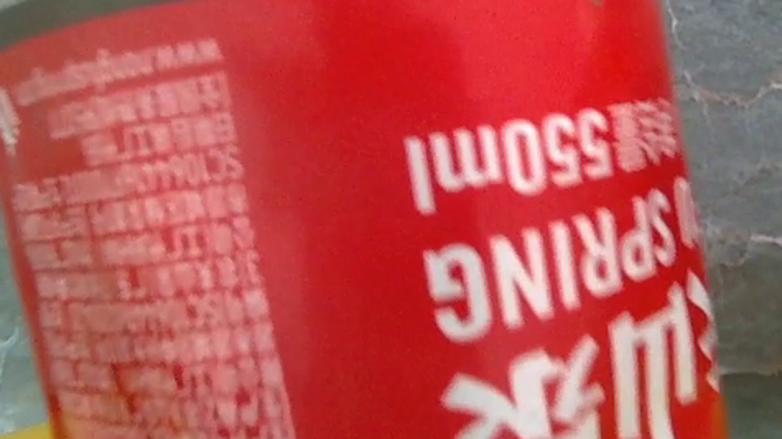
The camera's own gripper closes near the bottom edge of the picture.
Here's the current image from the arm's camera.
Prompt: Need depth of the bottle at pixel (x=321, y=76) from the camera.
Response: The distance from the camera to the bottle at pixel (x=321, y=76) is 4.2 cm.

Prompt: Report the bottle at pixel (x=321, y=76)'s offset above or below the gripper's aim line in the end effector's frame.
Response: In the tool frame, the up-or-down offset from the tool line to the bottle at pixel (x=321, y=76) is 6.0 cm up.

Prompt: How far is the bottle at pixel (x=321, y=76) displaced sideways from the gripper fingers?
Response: Taken left-right from the claw, the bottle at pixel (x=321, y=76) is located 1.2 cm left.

